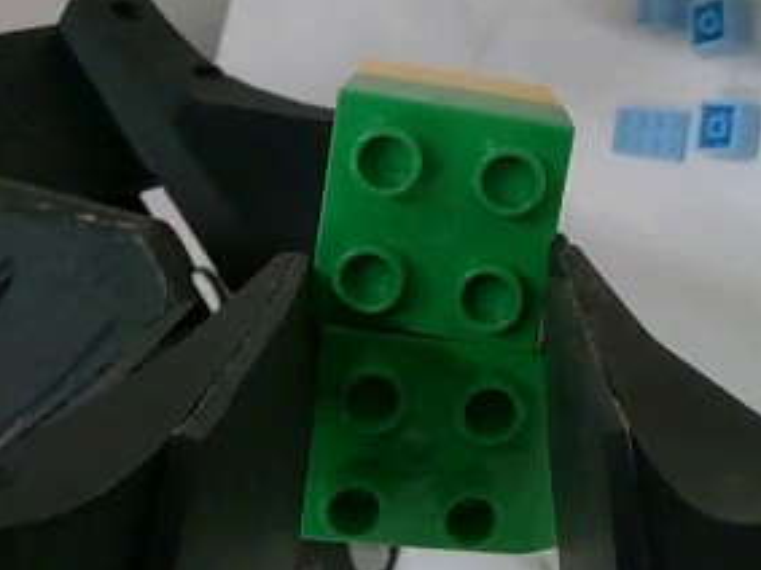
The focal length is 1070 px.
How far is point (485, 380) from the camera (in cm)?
14.1
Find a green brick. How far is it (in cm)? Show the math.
Position in the image: (426, 442)
Edges: (427, 547), (442, 343)
Apparent size = sqrt((442 - 427)^2 + (547 - 343)^2) = 205 px
True size: about 2.8 cm
Depth = focal length * true size / apparent size = 1070 * 2.8 / 205 = 14.6 cm
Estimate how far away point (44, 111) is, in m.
0.25
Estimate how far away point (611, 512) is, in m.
0.08
